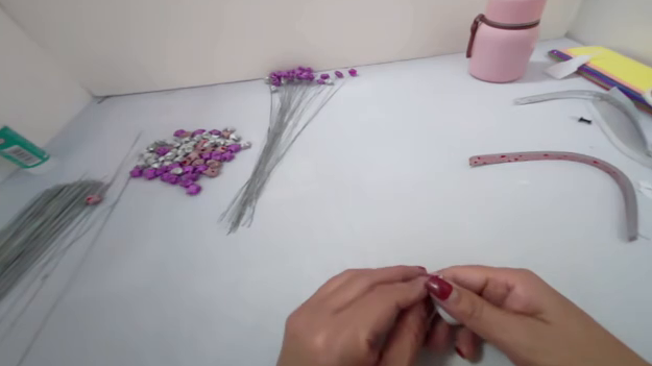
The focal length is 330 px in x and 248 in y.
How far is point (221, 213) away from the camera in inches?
13.37

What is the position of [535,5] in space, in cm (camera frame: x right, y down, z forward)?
(24.6, -27.0, 30.6)

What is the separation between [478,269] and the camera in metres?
0.224

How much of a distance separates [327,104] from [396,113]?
9.7 centimetres

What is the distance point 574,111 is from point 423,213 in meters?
0.266

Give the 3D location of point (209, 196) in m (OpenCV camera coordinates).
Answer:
(-0.117, 0.014, 0.356)

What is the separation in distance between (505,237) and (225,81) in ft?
1.552

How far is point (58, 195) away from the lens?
37.9cm

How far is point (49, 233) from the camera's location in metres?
0.347

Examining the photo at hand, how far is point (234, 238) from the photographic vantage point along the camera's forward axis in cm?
32.1

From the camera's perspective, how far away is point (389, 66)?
48.2 cm

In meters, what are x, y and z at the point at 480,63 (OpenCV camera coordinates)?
(0.221, -0.221, 0.408)

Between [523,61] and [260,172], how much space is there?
0.400 m

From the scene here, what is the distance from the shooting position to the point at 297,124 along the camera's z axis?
41.2 centimetres

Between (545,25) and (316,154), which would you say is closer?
(316,154)

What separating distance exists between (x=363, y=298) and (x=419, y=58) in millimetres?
471

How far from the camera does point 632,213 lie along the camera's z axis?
0.917ft

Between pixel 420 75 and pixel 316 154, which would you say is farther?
pixel 420 75

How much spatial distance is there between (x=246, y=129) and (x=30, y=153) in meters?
0.235

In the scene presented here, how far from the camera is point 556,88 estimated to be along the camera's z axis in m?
0.392
